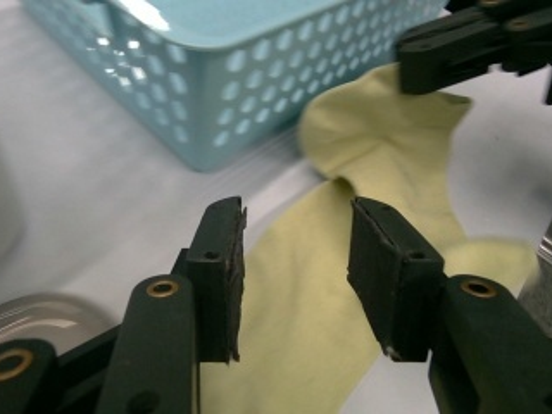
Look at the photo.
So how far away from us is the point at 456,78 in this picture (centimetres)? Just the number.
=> 17.3
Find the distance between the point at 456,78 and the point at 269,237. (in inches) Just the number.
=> 4.4
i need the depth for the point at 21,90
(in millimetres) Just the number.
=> 206
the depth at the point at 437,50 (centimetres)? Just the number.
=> 16.4
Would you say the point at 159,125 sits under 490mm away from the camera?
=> Yes
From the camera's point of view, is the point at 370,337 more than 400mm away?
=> No
